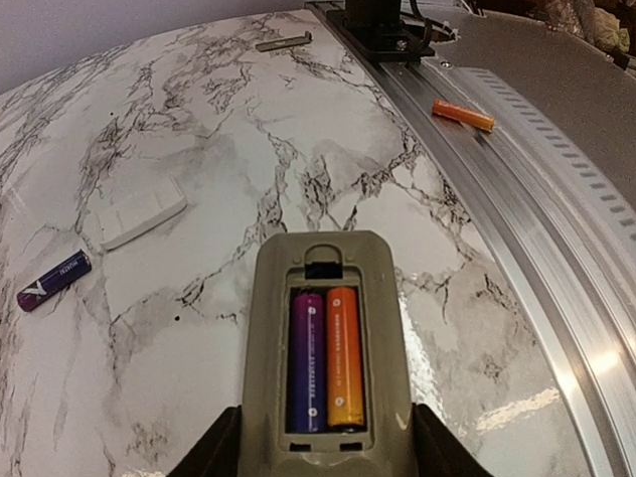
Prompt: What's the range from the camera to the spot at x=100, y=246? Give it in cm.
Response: That's 14.8 cm.

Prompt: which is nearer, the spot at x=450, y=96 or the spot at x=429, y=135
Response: The spot at x=429, y=135 is closest.

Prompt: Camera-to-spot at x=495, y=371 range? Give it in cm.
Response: Around 10.3 cm.

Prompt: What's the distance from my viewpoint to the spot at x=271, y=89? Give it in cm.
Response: The spot at x=271, y=89 sits about 24.5 cm away.

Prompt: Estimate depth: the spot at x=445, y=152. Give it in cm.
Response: Roughly 18.4 cm from the viewpoint.

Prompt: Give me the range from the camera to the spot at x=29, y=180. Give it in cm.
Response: Roughly 19.4 cm from the viewpoint.

